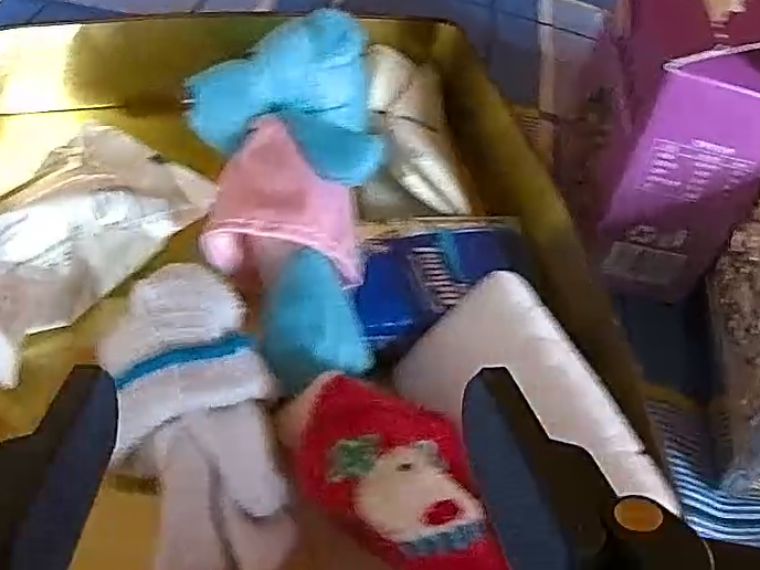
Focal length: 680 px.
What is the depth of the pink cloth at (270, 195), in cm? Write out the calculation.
Actual size ≈ 4.6 cm
Opposite edges: (218, 191), (351, 202)
Size in the image = √((351 − 218)² + (202 − 191)²) = 133 px
Distance = focal length × actual size ÷ size in the image = 680 × 4.6 ÷ 133 = 23.5 cm
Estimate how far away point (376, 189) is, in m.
0.268
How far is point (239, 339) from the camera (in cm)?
20.0
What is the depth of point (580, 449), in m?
0.086
